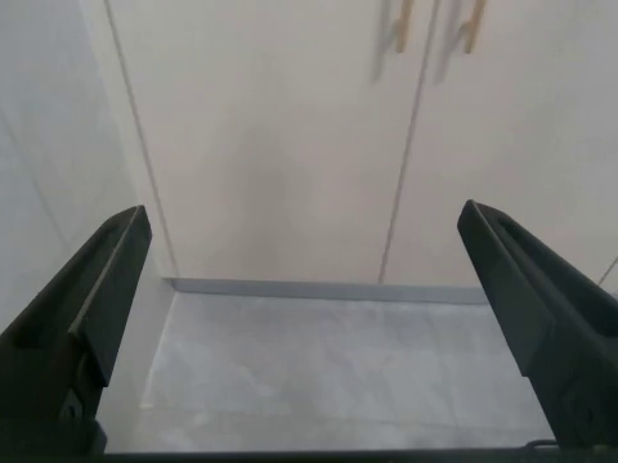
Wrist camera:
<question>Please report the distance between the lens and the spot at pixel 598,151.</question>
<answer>Looks like 650 mm.</answer>
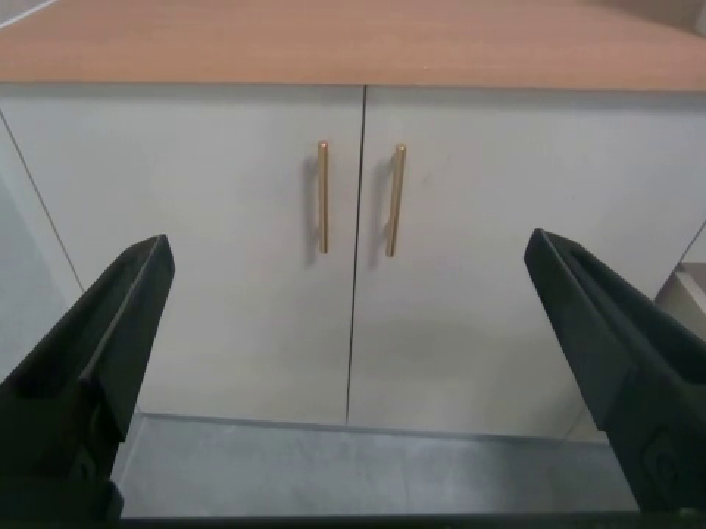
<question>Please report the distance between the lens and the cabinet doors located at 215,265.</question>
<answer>Looks like 640 mm.</answer>
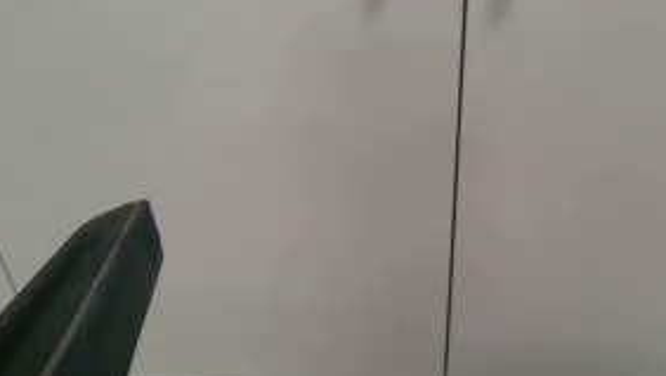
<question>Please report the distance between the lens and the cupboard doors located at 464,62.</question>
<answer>Looks like 530 mm.</answer>
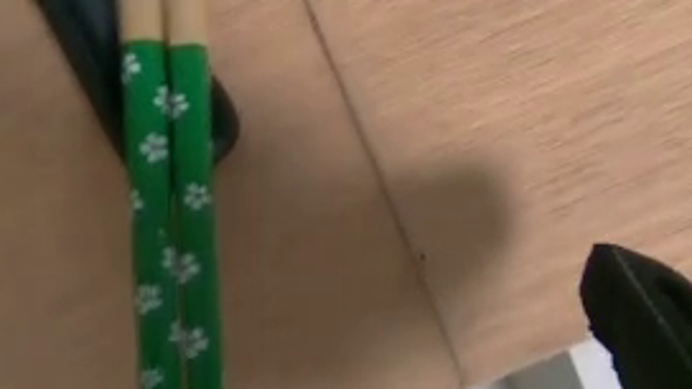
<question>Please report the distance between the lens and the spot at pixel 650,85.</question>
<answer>Looks like 178 mm.</answer>
